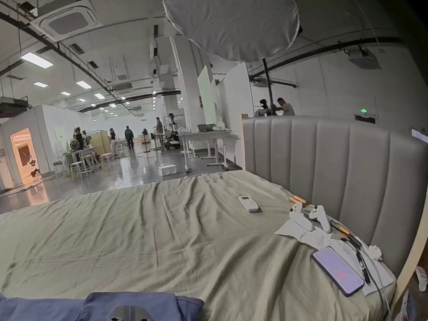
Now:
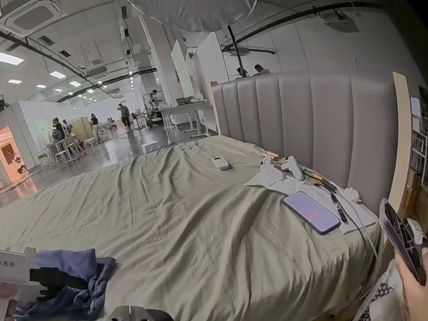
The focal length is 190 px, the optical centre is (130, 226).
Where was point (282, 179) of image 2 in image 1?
[311, 230]
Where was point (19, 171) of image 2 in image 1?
[33, 175]
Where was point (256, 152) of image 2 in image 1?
[283, 194]
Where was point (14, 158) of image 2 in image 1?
[29, 160]
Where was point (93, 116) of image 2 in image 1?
[112, 131]
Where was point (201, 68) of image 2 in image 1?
[226, 97]
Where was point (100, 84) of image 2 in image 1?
[123, 100]
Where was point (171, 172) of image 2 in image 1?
[198, 207]
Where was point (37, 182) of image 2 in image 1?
[48, 189]
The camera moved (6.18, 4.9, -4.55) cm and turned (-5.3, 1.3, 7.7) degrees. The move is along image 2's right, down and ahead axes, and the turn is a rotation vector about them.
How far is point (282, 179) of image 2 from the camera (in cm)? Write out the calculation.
Match in image 1: (311, 230)
Lens distortion: too large to triangulate
Depth by eye ≈ 46.3 cm
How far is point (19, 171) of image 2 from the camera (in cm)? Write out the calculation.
Match in image 1: (33, 175)
Lens distortion: too large to triangulate
Depth by eye ≈ 665.4 cm
